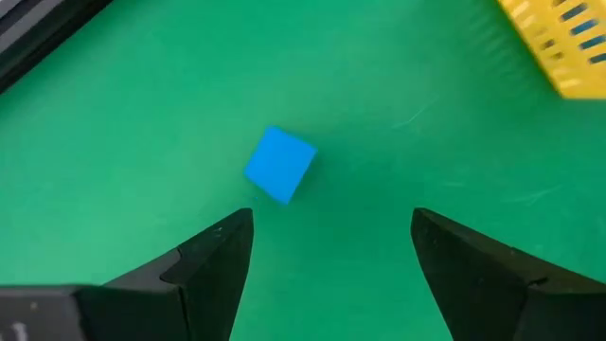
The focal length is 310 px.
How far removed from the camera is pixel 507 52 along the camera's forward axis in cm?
15.3

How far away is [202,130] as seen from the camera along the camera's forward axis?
0.157 m

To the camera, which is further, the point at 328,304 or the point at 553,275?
the point at 328,304

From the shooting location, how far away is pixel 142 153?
0.157m

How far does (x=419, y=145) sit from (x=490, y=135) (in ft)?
0.119

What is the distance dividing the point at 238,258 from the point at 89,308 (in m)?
0.051

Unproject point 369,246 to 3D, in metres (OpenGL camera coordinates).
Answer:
(0.033, -0.037, -0.156)

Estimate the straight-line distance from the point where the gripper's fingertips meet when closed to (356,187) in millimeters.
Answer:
50

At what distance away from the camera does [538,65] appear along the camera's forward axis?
15.2 centimetres

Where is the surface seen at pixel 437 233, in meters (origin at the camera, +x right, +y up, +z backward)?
(0.039, -0.017, -0.089)

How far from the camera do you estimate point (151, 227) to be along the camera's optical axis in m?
0.158

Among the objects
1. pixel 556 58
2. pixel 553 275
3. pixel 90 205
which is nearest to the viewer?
pixel 553 275

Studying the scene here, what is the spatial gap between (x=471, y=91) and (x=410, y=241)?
82 mm

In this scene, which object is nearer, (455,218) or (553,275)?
(553,275)

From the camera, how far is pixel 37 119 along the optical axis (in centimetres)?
15.8

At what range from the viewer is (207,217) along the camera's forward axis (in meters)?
0.158

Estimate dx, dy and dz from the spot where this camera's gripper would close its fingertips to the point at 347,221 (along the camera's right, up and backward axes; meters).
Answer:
(0.011, -0.005, -0.047)

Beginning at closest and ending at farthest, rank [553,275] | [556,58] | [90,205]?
[553,275], [556,58], [90,205]

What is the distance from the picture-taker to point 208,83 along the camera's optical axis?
0.513ft

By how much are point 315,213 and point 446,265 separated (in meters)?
0.079

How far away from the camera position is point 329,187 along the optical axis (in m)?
0.156

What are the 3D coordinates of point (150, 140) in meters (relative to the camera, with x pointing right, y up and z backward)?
(-0.080, 0.017, -0.157)

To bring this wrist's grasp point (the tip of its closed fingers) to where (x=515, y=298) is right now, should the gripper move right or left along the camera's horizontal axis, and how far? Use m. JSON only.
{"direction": "right", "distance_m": 0.032}

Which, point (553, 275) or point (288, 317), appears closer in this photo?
point (553, 275)

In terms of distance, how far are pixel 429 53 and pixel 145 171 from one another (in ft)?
0.516

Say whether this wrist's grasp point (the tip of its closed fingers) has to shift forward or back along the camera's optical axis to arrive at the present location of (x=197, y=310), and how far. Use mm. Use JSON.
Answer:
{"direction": "back", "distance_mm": 45}
